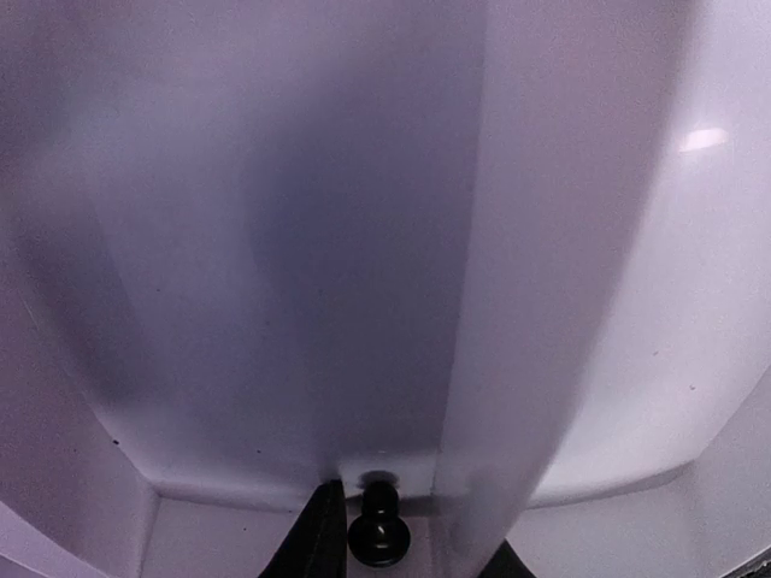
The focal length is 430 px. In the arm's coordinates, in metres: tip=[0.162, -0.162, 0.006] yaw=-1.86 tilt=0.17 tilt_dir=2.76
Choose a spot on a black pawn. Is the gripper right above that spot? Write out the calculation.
Black pawn: pixel (380, 530)
Going straight down, the gripper lands at: (392, 500)
Error right in the image ≈ -0.003 m
Error up in the image ≈ 0.000 m
Image right, in the arm's axes = (cos(yaw), sin(yaw)) = (cos(-1.86), sin(-1.86)) = (-0.285, -0.958)
Image up, in the arm's axes = (-sin(yaw), cos(yaw)) = (0.958, -0.285)
Move = error right × image right + error up × image up = -0.003 × (-0.285, -0.958) + 0.000 × (0.958, -0.285) = (0.001, 0.003) m
Target = tip + move = (0.162, -0.162) + (0.001, 0.003) = (0.163, -0.159) m
Distance to move = √(0.001² + 0.003²) = 0.003 m
Lined up (within 0.02 m)? 0.003 < 0.02, so yes
